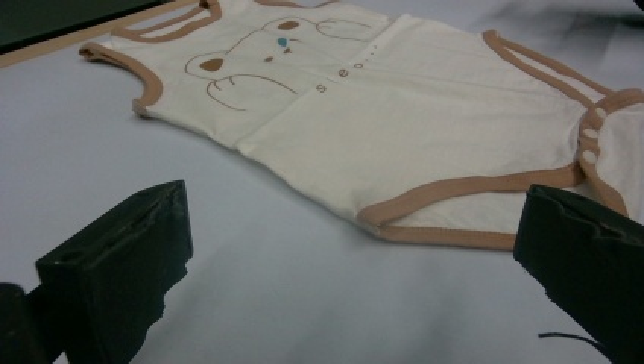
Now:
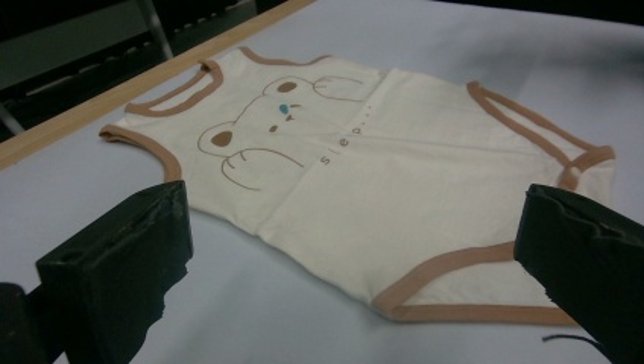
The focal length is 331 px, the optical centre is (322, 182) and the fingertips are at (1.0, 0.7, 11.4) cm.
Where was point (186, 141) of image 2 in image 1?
[172, 64]
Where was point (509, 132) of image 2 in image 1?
[527, 77]
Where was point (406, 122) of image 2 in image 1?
[413, 61]
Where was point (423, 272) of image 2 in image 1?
[419, 195]
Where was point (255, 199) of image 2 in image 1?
[239, 117]
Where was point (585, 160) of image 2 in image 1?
[611, 102]
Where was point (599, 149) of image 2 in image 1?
[626, 92]
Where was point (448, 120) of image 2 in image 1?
[460, 62]
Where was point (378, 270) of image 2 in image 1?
[369, 190]
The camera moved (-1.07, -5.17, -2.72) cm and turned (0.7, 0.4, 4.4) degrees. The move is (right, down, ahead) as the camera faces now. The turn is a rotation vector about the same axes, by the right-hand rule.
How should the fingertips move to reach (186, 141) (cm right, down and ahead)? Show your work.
In image 1: (172, 64)
Lens distortion: small
Without the rotation = (172, 64) rotated by (-0.7, -0.4, -4.4) degrees = (161, 80)
Disparity in y = 80 − 141 = -61 px
Pixels from centre = 80 − 182 = -102 px
Depth = (focal length × move down − pixels from centre × move ahead) ÷ disparity = (331 × (-5.17) − (-102) × (-2.72)) ÷ (-61) = (-1711.27 − 277.44) ÷ (-61) = -1988.71 ÷ (-61) = 32.6 cm
Right of the camera = (x − centre x) × depth ÷ focal length = (186 − 322) × 32.6 ÷ 331 = -13.4 cm
Down from the camera = (y − centre y) × depth ÷ focal length = (141 − 182) × 32.6 ÷ 331 = -4.0 cm
From the fingertips = (right, down, depth) − fingertips = (-13.4, -4.0, 32.6) − (1.0, 0.7, 11.4) = (-14.4, -4.7, 21.2) cm
Would closing now pinch that exact spot? no
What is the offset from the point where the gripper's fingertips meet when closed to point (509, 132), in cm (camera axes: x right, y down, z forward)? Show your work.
In image 1: (527, 77)
Lens distortion: small
Without the rotation = (527, 77) rotated by (-0.7, -0.4, -4.4) degrees = (515, 67)
Disparity in y = 67 − 132 = -65 px
Pixels from centre = 67 − 182 = -115 px
Depth = (focal length × move down − pixels from centre × move ahead) ÷ disparity = (331 × (-5.17) − (-115) × (-2.72)) ÷ (-65) = (-1711.27 − 312.8) ÷ (-65) = -2024.07 ÷ (-65) = 31.1 cm
Right of the camera ≈ 17.8 cm
Down from the camera ≈ -4.7 cm
From the fingertips = (right, down, depth) − fingertips = (17.8, -4.7, 31.1) − (1.0, 0.7, 11.4) = (16.8, -5.4, 19.7) cm
Would closing now pinch that exact spot? no
